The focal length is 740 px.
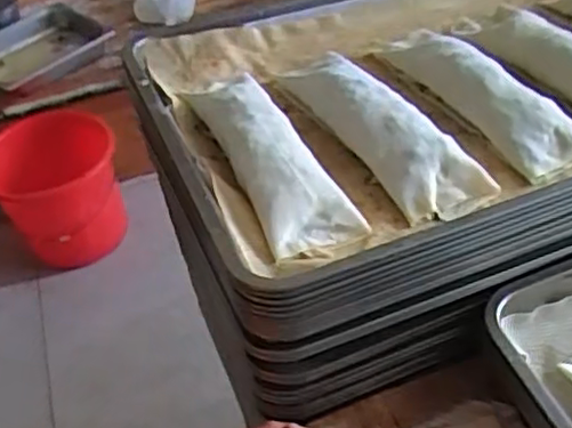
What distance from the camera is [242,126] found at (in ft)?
2.160

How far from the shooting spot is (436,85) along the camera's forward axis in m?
0.727

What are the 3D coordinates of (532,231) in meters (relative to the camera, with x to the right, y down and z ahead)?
(0.193, 0.013, 0.571)

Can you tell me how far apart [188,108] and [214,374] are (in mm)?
1082

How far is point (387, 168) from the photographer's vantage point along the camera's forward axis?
638 millimetres

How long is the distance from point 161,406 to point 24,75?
35.22 inches

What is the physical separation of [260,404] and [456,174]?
25.8cm

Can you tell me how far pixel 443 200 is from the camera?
61.6cm

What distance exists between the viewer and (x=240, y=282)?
20.91 inches

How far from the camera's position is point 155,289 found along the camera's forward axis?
5.814 feet

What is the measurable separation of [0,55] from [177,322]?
825mm

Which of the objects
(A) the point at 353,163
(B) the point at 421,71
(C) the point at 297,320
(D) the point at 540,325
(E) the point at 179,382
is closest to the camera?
(C) the point at 297,320

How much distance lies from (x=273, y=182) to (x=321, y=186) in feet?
0.137

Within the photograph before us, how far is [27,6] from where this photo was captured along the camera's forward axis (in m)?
2.069

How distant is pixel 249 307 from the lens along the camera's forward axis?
54.1 cm

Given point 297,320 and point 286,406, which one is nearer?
point 297,320

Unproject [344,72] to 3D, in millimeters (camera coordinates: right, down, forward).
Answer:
(56, -134, 715)

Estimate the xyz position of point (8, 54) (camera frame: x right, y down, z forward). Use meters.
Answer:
(-0.695, -0.399, 1.961)

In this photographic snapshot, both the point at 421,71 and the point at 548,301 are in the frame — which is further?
the point at 421,71

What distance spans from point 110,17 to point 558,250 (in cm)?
167.4

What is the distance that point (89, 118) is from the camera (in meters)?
1.842

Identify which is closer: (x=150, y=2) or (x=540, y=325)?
(x=540, y=325)

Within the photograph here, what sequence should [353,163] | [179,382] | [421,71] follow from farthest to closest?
[179,382] → [421,71] → [353,163]
